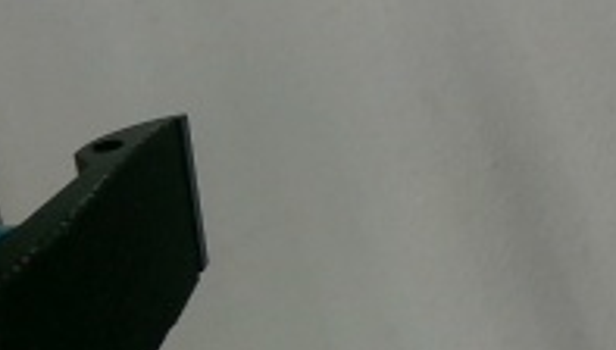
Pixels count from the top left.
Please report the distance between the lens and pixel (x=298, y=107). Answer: 246 mm
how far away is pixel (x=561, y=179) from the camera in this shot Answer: 218 mm
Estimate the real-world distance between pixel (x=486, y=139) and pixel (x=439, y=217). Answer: 31 mm
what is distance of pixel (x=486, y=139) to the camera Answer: 226 mm
